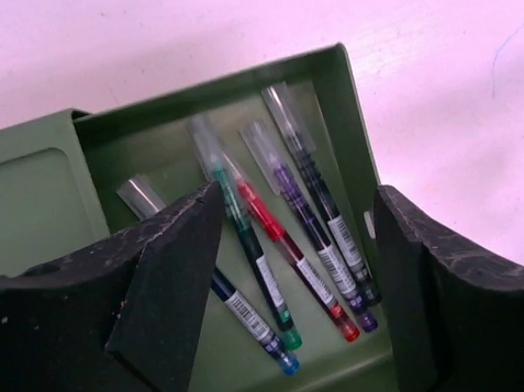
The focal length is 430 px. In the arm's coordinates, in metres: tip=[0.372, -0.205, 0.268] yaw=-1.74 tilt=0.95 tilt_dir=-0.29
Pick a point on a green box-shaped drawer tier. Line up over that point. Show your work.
Green box-shaped drawer tier: pixel (46, 176)
Going straight down, the gripper lands at: (276, 184)
Offset right in the image ≈ -0.094 m
Offset up in the image ≈ 0.005 m
Image right, in the arm's axes = (cos(yaw), sin(yaw)) = (cos(-1.74), sin(-1.74)) = (-0.168, -0.986)
Image up, in the arm's axes = (-sin(yaw), cos(yaw)) = (0.986, -0.168)
Move = offset right × image right + offset up × image up = -0.094 × (-0.168, -0.986) + 0.005 × (0.986, -0.168) = (0.021, 0.092) m
Target = tip + move = (0.372, -0.205) + (0.021, 0.092) = (0.393, -0.113) m
Length of the move = √(0.021² + 0.092²) = 0.094 m
Lined up before moving (within 0.02 m)? 0.094 ≥ 0.02, so no
